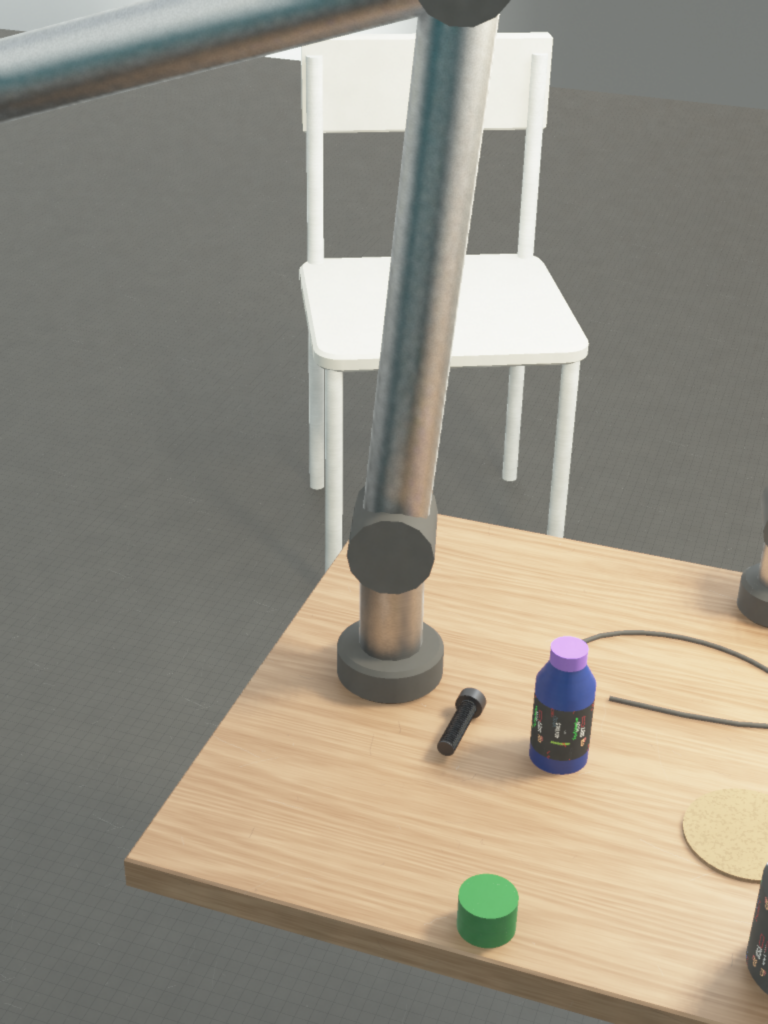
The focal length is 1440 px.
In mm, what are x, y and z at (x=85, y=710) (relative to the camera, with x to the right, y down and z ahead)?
(-456, 303, 2202)

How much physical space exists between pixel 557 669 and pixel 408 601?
5.97 inches

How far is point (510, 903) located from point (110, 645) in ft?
4.674

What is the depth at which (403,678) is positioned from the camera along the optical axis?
124.8 centimetres

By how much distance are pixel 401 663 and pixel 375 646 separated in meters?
0.027

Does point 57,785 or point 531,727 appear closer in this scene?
point 531,727

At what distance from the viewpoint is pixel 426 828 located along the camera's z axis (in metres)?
1.133

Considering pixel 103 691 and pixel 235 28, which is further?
pixel 103 691

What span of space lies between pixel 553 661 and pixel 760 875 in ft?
0.735

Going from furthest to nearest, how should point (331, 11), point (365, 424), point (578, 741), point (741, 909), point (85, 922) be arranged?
point (365, 424) → point (85, 922) → point (578, 741) → point (741, 909) → point (331, 11)

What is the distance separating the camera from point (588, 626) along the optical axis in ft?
4.499

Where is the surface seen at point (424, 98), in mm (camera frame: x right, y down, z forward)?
(28, -291, 1013)

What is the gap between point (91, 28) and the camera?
3.297 ft

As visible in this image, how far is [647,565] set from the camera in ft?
4.806

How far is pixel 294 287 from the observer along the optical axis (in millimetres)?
3665

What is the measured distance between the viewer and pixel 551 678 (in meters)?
1.154

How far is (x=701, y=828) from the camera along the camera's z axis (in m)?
1.133
